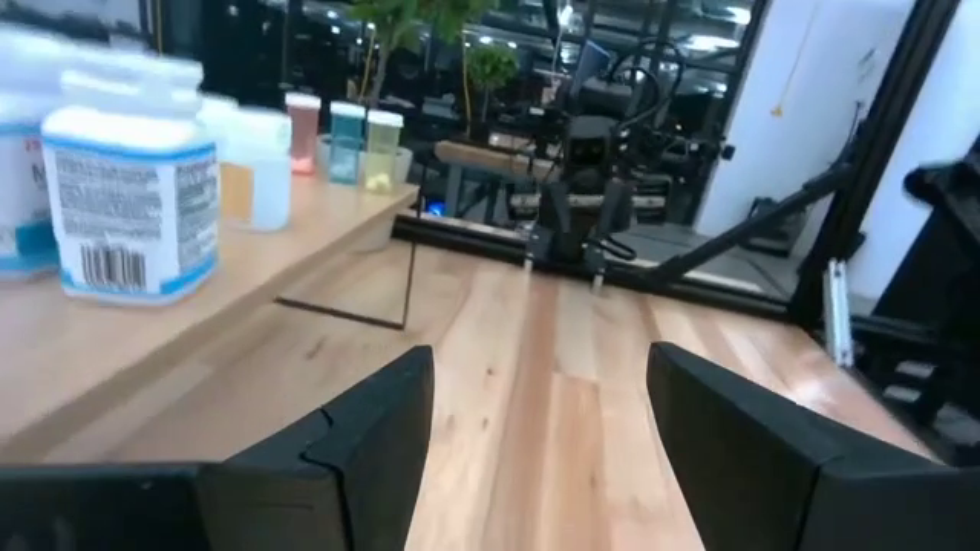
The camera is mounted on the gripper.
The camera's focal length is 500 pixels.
- whats the distance gripper tips -> the white bottle at x=130, y=163
Reply in plain English.
- Approximately 14.3 centimeters.
- Robot, how far are your fingertips from the white cap at x=378, y=117? Reply in plain English.
- It's 32.5 centimeters.
